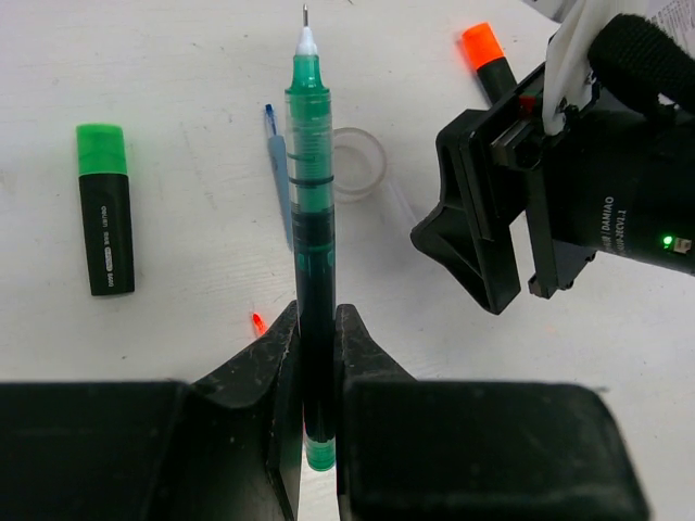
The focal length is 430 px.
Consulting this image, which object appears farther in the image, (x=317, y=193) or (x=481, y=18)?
(x=481, y=18)

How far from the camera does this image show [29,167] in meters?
0.259

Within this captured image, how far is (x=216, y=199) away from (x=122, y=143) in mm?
67

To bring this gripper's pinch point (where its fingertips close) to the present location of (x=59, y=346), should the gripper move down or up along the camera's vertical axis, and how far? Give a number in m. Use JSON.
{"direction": "down", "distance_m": 0.032}

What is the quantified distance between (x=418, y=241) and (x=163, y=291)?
6.37 inches

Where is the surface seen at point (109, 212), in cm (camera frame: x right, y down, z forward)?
(-13.8, -3.1, 25.4)

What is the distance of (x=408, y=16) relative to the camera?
34.5 cm

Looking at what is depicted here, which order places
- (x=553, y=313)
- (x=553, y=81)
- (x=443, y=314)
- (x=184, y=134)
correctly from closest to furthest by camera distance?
(x=553, y=81) < (x=184, y=134) < (x=443, y=314) < (x=553, y=313)

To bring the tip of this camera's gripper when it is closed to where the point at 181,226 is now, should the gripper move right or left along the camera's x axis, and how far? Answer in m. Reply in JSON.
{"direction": "left", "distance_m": 0.097}

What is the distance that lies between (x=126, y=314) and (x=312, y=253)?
0.685 feet

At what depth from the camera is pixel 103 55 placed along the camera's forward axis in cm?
28.1

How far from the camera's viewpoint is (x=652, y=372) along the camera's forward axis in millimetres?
350

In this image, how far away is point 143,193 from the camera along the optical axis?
0.273 m

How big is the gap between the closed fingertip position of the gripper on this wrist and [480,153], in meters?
0.083

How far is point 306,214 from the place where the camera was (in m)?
0.092

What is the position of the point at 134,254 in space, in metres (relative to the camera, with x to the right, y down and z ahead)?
(-0.129, -0.006, 0.267)

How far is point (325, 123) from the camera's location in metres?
0.084

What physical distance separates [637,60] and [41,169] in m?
0.308

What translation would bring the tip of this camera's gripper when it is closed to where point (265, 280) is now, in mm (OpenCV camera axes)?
(-44, -6, 135)

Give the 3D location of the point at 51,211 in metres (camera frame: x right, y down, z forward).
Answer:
(-0.176, -0.033, 0.259)

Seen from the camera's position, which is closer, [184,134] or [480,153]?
[480,153]

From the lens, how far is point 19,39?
0.883ft

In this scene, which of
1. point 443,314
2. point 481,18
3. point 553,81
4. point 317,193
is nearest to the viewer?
point 317,193

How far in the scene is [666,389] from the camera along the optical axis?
1.152 ft

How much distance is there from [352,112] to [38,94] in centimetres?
20.7

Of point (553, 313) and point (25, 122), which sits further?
point (553, 313)
